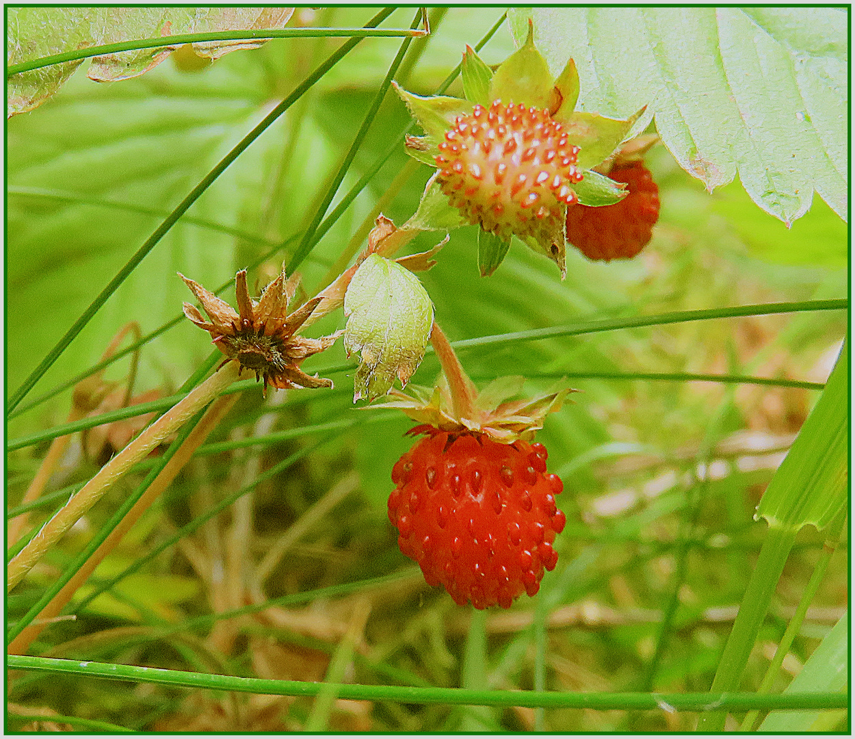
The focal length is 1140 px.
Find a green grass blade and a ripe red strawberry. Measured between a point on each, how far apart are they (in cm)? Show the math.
Green grass blade: at (443, 696), depth ≈ 7.7 cm
Ripe red strawberry: at (476, 514), depth ≈ 8.5 cm
Gap in the image plane ≈ 1.2 cm
Depth gap = 8.5 - 7.7 = 0.8 cm
Total distance = √(gap in the image plane² + depth gap²) = √(1.2² + 0.8²) = 1.4 cm
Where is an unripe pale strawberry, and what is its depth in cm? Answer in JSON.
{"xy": [509, 170], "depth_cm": 7.7}
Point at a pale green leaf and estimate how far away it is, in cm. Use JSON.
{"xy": [721, 91], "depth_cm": 9.1}
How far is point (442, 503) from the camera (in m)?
0.086
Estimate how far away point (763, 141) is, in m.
0.090
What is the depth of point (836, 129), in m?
0.090
